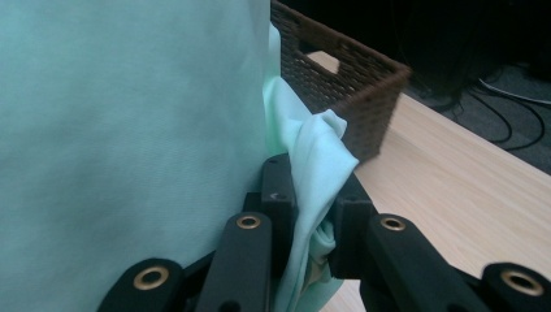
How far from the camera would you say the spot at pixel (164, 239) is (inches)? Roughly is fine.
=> 3
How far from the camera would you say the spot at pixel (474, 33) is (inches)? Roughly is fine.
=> 50
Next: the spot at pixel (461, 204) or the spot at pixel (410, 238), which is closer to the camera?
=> spot at pixel (410, 238)
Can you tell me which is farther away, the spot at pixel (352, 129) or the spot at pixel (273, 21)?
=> spot at pixel (273, 21)
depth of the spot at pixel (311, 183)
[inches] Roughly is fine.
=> 3
